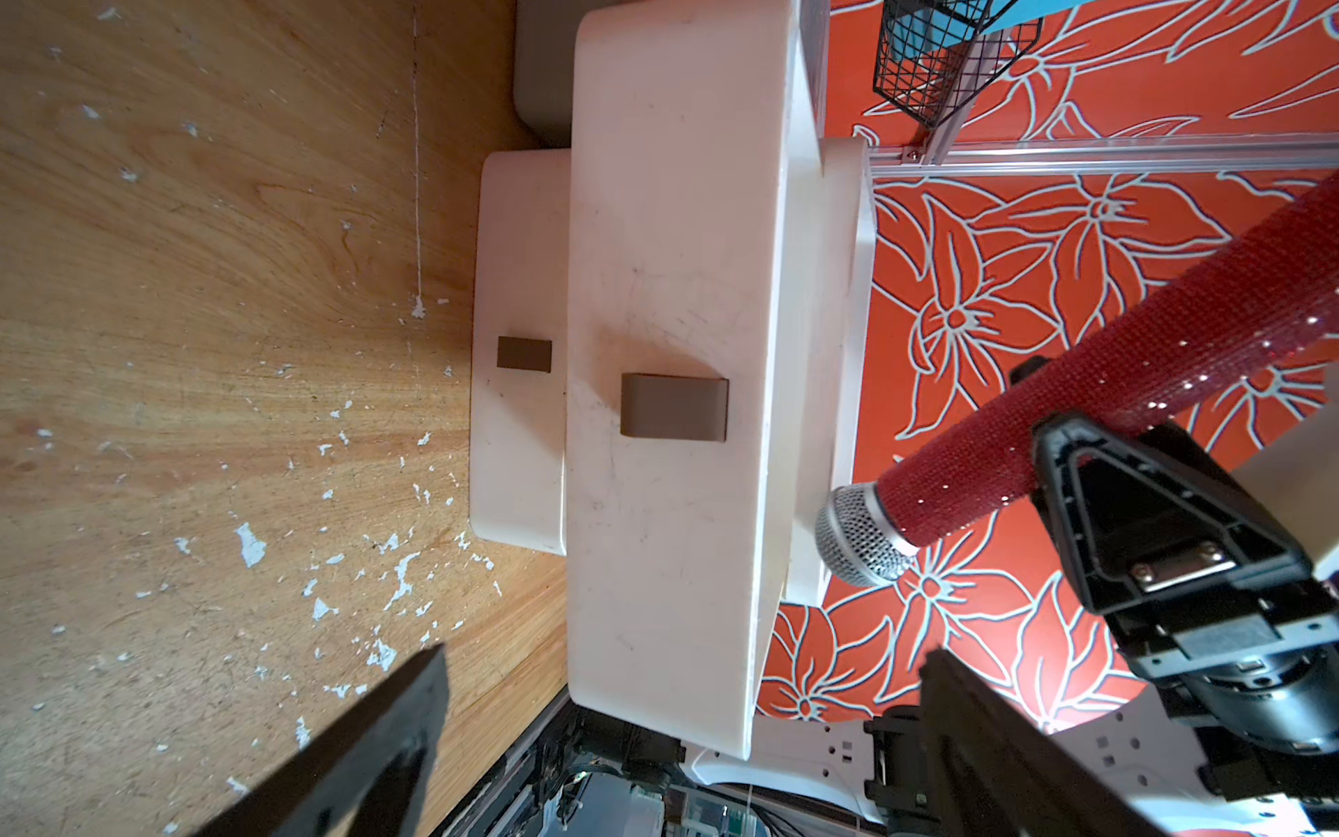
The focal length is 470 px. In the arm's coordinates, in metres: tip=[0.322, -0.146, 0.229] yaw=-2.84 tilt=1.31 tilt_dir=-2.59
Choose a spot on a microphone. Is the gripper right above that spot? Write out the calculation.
Microphone: at (899, 507)
Where the gripper would land: (39, 531)
Gap right in the image ≈ 0.164 m
Gap up in the image ≈ -0.031 m (measured in the arm's xy plane; from this camera angle, the point appears above the landing spot)
Image right, in the arm's axes = (cos(yaw), sin(yaw)) = (cos(-2.84), sin(-2.84)) = (-0.955, -0.297)
Image up, in the arm's axes = (-sin(yaw), cos(yaw)) = (0.297, -0.955)
Move = gap right · image right + gap up · image up = 0.164 · (-0.955, -0.297) + (-0.031) · (0.297, -0.955) = (-0.166, -0.019) m
Target = tip + move = (0.322, -0.146) + (-0.166, -0.019) = (0.156, -0.165) m
Distance to move = √((-0.166)² + (-0.019)²) = 0.167 m
Lined up (within 0.02 m)? 0.167 ≥ 0.02, so no
